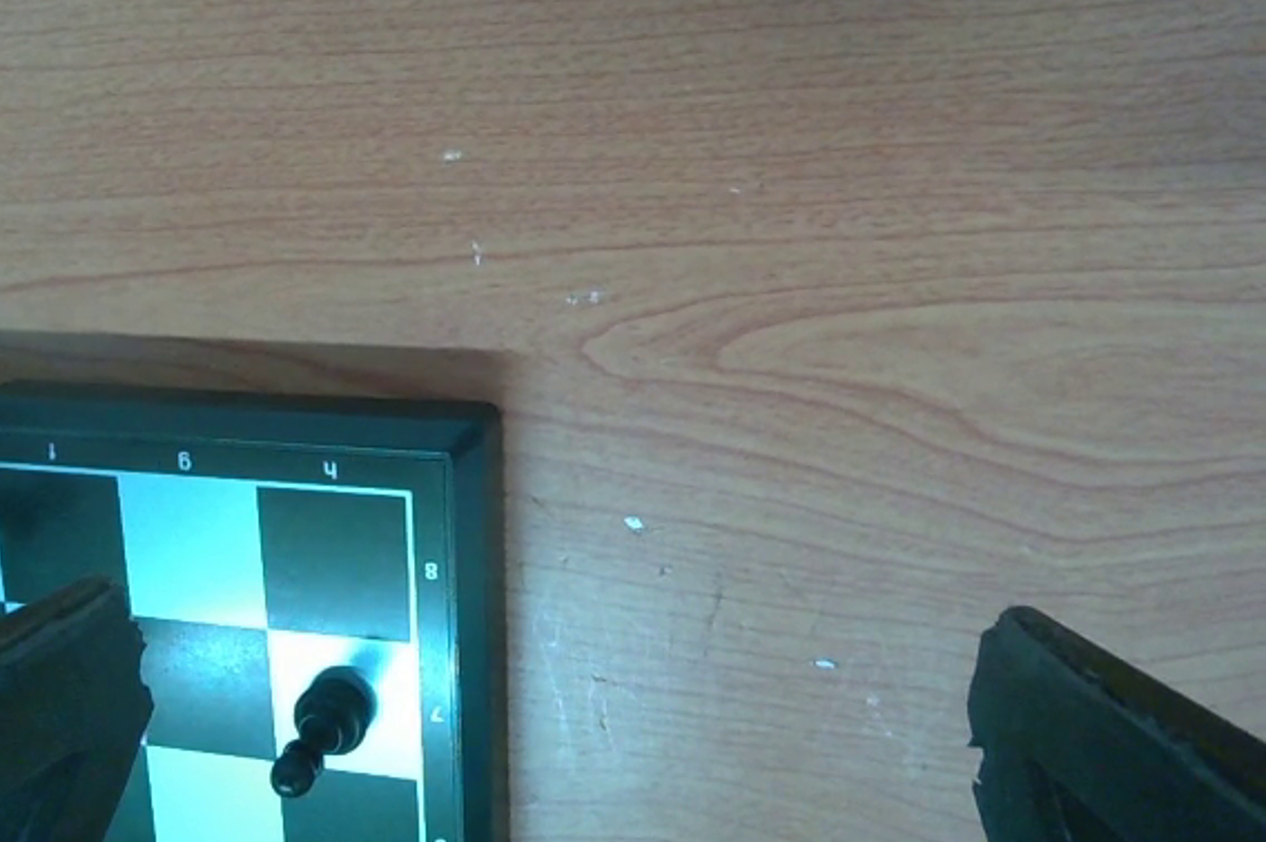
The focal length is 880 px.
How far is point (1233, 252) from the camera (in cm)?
15.0
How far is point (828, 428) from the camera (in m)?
0.168
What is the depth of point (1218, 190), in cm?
14.8
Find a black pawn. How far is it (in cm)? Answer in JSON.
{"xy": [337, 705], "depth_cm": 17.6}
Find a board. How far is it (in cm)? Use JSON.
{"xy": [281, 537], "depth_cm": 17.6}
